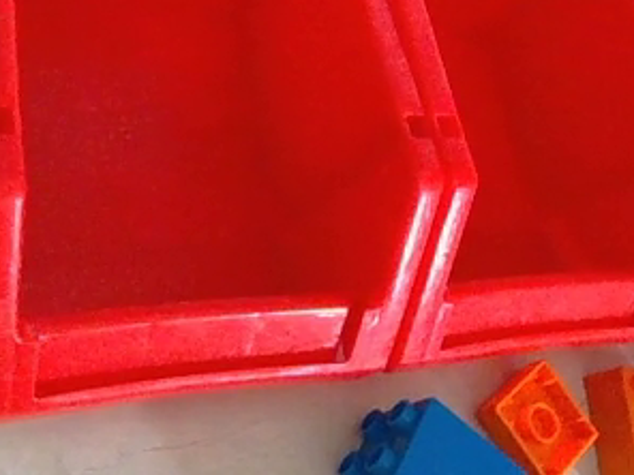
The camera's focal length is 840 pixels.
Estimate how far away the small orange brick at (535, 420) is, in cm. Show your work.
True size ≈ 3.7 cm
Edges: (503, 383), (573, 464)
Apparent size = √((573 - 503)² + (464 - 383)²) = 107 px
Depth = focal length · true size / apparent size = 840 · 3.7 / 107 = 29.0 cm
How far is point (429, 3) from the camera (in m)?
0.366
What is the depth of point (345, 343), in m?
0.239
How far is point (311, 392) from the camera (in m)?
0.270
